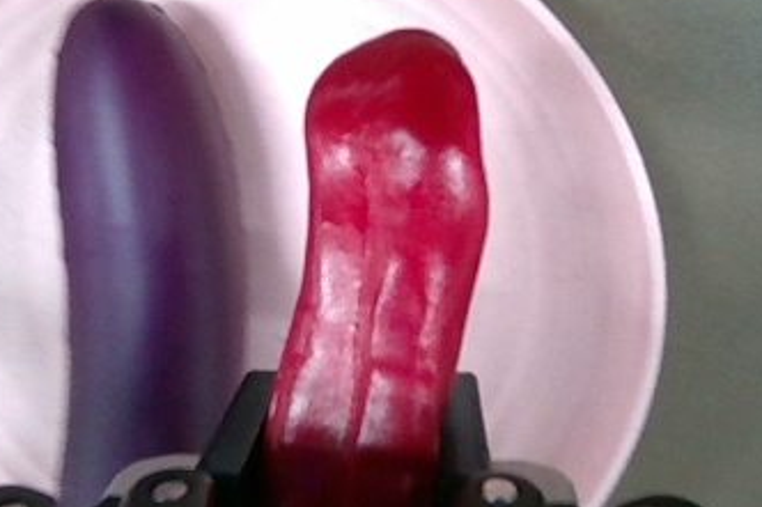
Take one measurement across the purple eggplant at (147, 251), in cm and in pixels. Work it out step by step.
True span ≈ 3.5 cm
Edge pixels: (62, 254), (230, 250)
Span in pixels = sqrt((230 - 62)^2 + (254 - 250)^2) = 168 px
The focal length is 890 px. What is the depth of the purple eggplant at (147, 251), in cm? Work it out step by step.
Distance from the camera = focal length * true span / span in pixels = 890 * 3.5 / 168 = 18.5 cm
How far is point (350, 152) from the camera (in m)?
0.13
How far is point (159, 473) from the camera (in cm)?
12.1
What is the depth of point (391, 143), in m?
0.13
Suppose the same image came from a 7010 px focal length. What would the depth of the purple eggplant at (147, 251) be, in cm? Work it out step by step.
Distance from the camera = focal length * true span / span in pixels = 7010 * 3.5 / 168 = 146.0 cm
